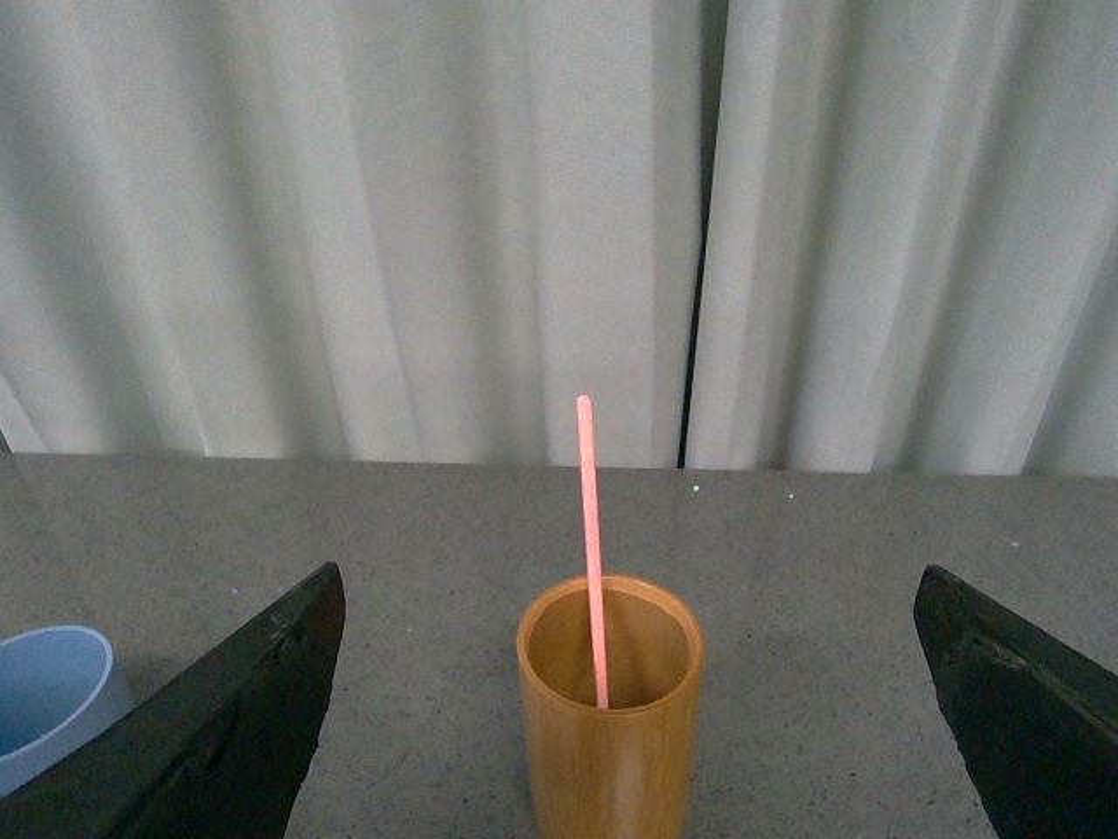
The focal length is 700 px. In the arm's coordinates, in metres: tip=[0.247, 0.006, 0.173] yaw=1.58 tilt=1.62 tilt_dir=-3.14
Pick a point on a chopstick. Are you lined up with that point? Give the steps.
Chopstick: at (591, 540)
Where the gripper would land if lowered straight down: below the picture
Error right in the picture ≈ 0.003 m
Error up in the picture ≈ 0.178 m
Picture right, in the arm's axes = (cos(yaw), sin(yaw)) = (cos(1.58), sin(1.58)) = (-0.009, 1.000)
Picture up, in the arm's axes = (-sin(yaw), cos(yaw)) = (-1.000, -0.009)
Move = error right · picture right + error up · picture up = 0.003 · (-0.009, 1.000) + 0.178 · (-1.000, -0.009) = (-0.178, 0.001) m
Goal = tip + move = (0.247, 0.006) + (-0.178, 0.001) = (0.069, 0.007) m
Distance to move = √((-0.178)² + 0.001²) = 0.178 m
Lined up (within 0.02 m)? 0.178 ≥ 0.02, so no
